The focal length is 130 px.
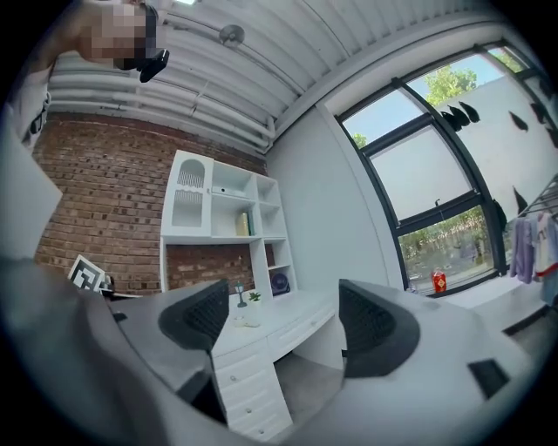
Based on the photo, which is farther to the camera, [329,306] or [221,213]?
[221,213]

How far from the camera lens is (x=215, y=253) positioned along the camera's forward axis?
3.522 feet

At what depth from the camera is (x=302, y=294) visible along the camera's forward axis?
968mm

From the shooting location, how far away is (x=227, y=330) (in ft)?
1.643

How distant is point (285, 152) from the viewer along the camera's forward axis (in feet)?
5.460

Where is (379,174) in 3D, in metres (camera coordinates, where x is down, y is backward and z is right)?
(-0.431, -1.086, 0.982)

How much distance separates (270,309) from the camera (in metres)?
0.749

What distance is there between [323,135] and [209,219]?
1386 mm

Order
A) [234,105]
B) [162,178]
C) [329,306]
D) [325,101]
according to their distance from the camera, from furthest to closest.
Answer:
[234,105] > [325,101] > [162,178] > [329,306]

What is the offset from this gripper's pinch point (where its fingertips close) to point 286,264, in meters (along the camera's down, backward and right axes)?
(0.371, -1.061, 0.064)

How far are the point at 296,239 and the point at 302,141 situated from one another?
117.5 cm

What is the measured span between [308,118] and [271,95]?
59.7 cm

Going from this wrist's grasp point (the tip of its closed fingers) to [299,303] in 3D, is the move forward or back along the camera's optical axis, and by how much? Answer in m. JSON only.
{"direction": "forward", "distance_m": 0.678}

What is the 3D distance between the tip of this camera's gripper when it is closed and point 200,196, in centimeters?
93.5

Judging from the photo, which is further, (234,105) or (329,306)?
(234,105)

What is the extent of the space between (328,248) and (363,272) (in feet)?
1.135

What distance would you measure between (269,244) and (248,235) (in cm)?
36.9

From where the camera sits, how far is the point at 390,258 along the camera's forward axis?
751mm

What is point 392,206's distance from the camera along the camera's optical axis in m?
0.987

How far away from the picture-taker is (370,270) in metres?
0.828

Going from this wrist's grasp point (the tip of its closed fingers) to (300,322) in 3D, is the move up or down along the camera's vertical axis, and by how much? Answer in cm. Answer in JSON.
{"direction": "down", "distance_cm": 49.9}

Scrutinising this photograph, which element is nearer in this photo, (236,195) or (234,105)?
(236,195)

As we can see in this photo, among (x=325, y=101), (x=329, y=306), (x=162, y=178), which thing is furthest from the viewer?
(x=325, y=101)

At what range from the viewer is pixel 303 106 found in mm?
1379

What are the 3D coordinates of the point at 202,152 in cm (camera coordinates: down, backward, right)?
(-77.2, -131.2, -90.1)

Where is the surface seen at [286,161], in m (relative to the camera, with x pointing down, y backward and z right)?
(-0.737, -1.632, 0.081)

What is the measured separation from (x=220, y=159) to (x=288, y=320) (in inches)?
66.62
